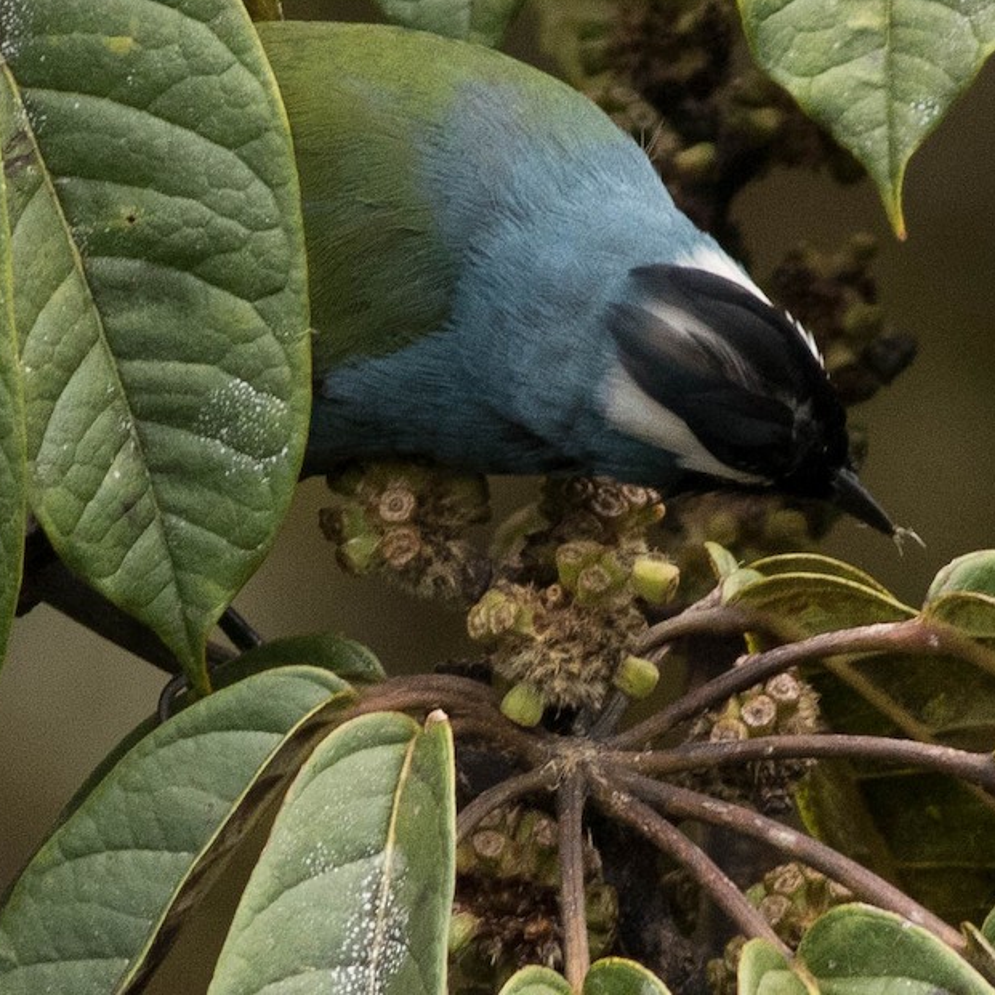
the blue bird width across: 7 centimeters
